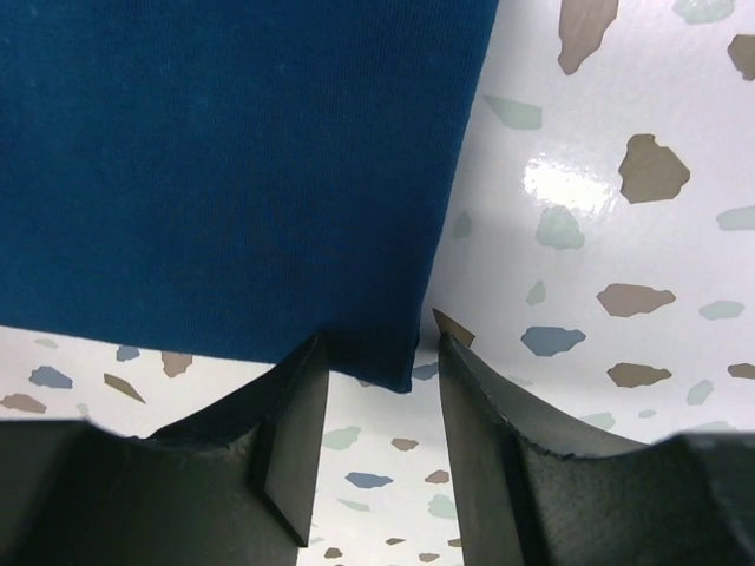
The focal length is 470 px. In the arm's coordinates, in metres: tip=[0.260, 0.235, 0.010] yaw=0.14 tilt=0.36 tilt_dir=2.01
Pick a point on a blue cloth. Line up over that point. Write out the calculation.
Blue cloth: at (227, 170)
Spot straight below the gripper: (382, 346)
Gap right in the image ≈ -0.038 m
Gap up in the image ≈ 0.058 m
Image right, in the arm's axes = (cos(yaw), sin(yaw)) = (cos(0.14), sin(0.14)) = (0.990, 0.140)
Image up, in the arm's axes = (-sin(yaw), cos(yaw)) = (-0.140, 0.990)
Move = gap right × image right + gap up × image up = -0.038 × (0.990, 0.140) + 0.058 × (-0.140, 0.990) = (-0.046, 0.052) m
Target = tip + move = (0.260, 0.235) + (-0.046, 0.052) = (0.214, 0.287) m
Length of the move = √((-0.046)² + 0.052²) = 0.069 m
Lined up before the move (within 0.02 m)? 0.069 ≥ 0.02, so no
